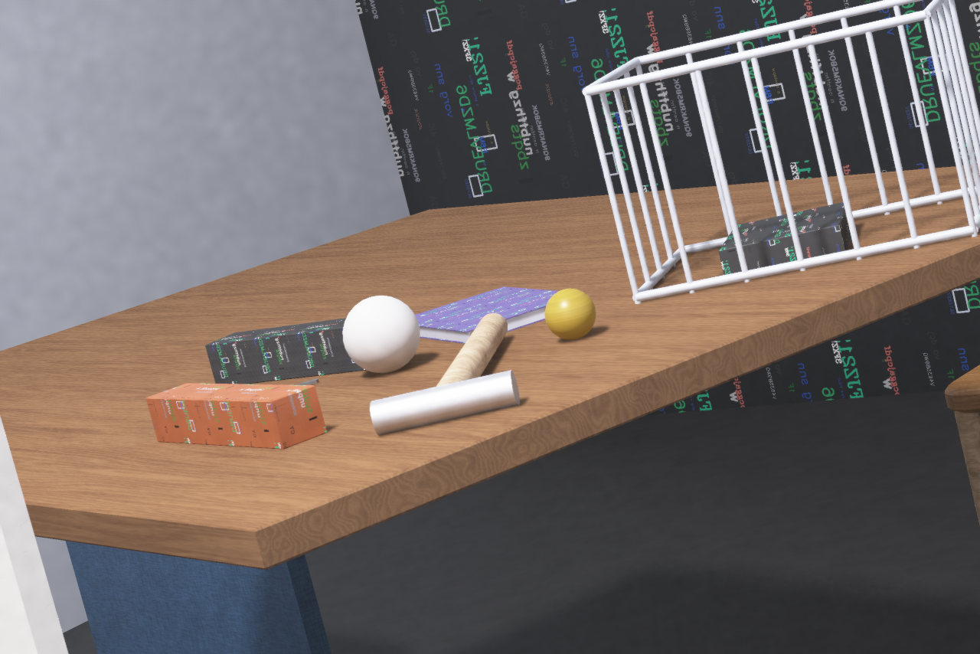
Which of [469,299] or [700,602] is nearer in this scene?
[469,299]

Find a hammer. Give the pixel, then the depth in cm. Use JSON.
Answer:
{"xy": [454, 387], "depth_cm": 192.4}

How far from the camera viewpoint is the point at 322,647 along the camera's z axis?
361.7 centimetres

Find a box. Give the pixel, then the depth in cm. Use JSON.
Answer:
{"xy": [237, 415], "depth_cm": 202.7}

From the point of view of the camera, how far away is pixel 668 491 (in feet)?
15.959

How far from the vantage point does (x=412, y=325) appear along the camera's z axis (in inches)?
86.16

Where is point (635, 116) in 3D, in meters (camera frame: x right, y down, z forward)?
(0.134, -0.195, 2.365)

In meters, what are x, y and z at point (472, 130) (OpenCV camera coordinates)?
(-0.038, -0.434, 5.659)

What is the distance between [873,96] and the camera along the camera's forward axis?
16.481ft

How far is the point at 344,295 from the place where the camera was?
9.038ft

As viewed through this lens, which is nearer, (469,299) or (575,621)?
(469,299)

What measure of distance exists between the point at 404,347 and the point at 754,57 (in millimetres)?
384

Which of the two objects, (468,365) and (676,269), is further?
(676,269)

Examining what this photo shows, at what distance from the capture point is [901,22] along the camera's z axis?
2.124 metres

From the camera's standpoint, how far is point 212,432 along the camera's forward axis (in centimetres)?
207.0

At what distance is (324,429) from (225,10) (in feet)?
11.638

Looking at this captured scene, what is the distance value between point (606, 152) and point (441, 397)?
356.9cm

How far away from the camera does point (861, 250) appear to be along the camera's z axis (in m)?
2.175

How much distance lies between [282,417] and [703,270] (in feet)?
1.663
